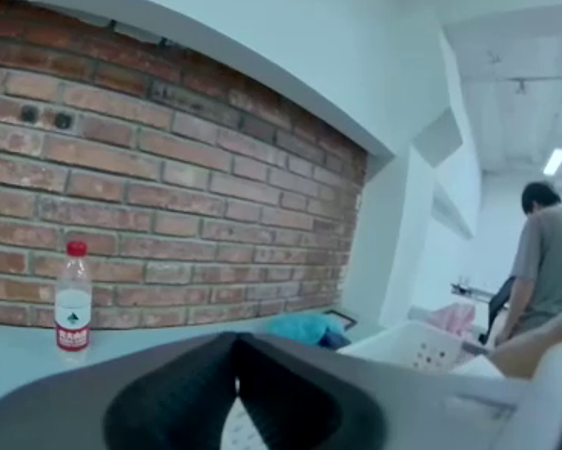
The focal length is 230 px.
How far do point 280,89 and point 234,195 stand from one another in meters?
0.312

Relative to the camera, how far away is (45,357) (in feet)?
0.825

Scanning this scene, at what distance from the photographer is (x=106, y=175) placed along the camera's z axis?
376 mm

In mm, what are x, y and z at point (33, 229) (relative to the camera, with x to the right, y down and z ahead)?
(-464, 11, 286)

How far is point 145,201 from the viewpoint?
1.445 feet

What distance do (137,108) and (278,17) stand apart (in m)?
0.397

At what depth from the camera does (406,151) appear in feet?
2.981

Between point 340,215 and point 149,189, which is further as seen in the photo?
point 340,215

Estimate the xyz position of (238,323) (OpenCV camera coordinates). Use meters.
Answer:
(-0.118, 0.296, 0.655)

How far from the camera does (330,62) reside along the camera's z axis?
0.590m

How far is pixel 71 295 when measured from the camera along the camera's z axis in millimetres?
266

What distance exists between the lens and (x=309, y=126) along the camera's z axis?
2.469 ft

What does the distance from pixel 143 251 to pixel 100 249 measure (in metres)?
0.094

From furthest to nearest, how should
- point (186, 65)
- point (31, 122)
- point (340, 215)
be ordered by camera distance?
1. point (340, 215)
2. point (186, 65)
3. point (31, 122)

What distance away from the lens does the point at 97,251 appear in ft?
1.252

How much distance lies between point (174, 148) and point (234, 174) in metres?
0.170

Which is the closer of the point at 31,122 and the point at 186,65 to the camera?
the point at 31,122

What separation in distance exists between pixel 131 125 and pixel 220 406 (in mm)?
510

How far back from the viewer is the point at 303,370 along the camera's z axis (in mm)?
72

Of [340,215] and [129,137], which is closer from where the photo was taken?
[129,137]

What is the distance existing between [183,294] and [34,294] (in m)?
0.343

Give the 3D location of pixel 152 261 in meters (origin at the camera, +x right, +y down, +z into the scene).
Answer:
(-0.288, 0.086, 0.469)

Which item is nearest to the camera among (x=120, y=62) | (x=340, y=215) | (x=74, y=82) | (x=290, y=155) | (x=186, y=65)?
(x=74, y=82)
